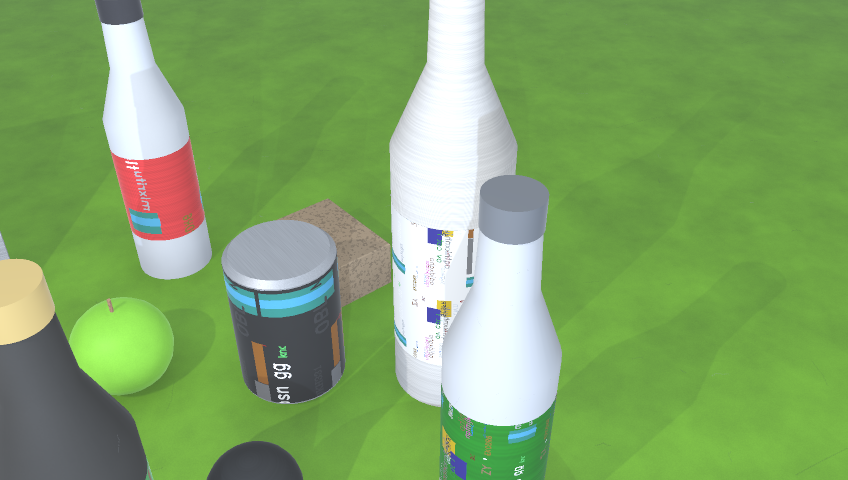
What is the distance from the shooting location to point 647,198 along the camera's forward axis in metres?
0.764

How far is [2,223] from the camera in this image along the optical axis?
0.728m

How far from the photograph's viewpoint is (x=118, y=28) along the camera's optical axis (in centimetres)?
55.1

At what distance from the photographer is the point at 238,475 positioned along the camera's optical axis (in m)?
0.436

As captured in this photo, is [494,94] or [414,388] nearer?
[494,94]

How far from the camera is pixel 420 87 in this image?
441 mm

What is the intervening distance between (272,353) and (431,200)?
15.6 cm

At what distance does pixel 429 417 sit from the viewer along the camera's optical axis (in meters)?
0.541

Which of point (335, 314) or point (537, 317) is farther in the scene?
point (335, 314)

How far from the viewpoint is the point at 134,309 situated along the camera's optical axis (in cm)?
53.8

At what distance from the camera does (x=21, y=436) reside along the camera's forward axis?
314 mm

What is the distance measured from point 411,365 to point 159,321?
0.176 meters

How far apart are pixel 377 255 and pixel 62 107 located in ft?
1.662

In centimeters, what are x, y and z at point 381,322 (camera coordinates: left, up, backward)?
(3.3, -6.5, -61.9)

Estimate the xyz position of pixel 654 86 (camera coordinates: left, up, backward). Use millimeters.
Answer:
(-282, 188, -968)

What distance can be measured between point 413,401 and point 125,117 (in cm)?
29.3

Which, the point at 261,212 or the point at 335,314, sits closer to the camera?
the point at 335,314

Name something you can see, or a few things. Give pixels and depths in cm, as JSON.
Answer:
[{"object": "can", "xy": [286, 310], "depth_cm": 49.6}]
